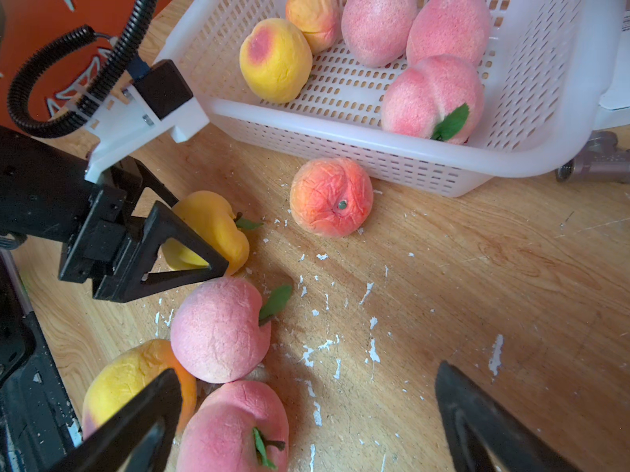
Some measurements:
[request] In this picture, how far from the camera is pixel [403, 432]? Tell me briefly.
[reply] Depth: 0.199 m.
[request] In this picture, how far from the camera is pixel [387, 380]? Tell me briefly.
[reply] Depth: 0.212 m.
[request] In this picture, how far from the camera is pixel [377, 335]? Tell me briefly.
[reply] Depth: 0.225 m.
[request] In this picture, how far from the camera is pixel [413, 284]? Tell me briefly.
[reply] Depth: 0.233 m.
